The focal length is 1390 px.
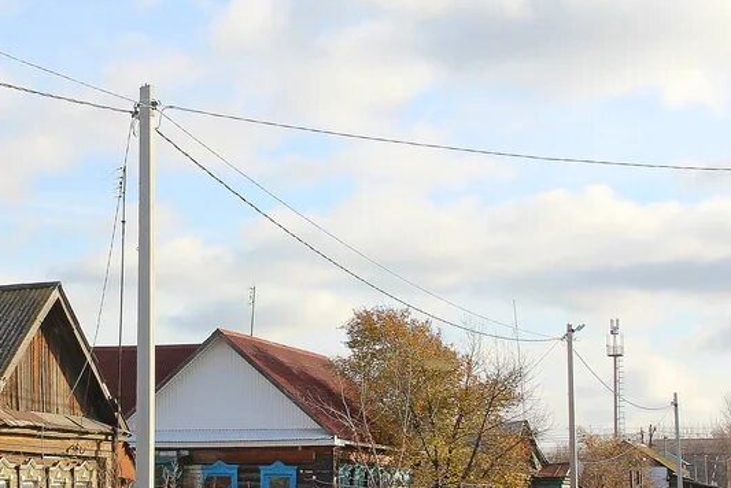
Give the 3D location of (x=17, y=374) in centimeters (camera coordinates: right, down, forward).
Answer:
(-672, 253, 2631)

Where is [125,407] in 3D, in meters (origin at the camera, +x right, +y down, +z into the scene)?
(-8.41, 5.76, 48.18)

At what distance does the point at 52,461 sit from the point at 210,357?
19409 mm

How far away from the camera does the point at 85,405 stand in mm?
29755

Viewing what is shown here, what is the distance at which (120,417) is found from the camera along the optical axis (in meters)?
30.6

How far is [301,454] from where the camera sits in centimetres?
4522

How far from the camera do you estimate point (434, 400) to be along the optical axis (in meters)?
45.1

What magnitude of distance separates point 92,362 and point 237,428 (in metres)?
17.1

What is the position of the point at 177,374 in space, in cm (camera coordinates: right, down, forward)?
(-637, 446, 4684)

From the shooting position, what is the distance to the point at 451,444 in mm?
45054

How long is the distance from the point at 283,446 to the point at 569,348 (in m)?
9.70

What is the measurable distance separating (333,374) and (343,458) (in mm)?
7673

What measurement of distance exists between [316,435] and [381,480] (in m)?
3.09

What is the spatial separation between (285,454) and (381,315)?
19.2 feet

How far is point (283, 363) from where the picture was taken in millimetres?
48735

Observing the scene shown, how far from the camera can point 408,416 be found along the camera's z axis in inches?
1753

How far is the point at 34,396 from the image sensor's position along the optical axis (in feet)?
89.1

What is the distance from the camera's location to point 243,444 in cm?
4575
